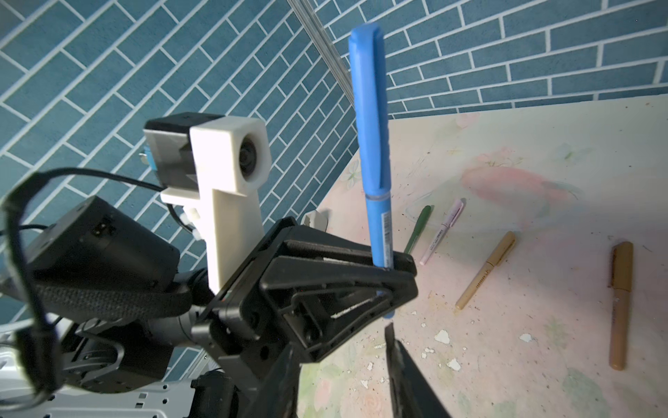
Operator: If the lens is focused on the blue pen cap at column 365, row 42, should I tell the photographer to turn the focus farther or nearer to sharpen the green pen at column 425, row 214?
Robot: Farther
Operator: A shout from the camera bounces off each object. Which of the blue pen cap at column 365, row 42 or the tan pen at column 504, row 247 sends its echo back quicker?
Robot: The blue pen cap
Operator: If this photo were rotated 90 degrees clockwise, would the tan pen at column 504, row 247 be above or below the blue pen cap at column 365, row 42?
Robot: Below
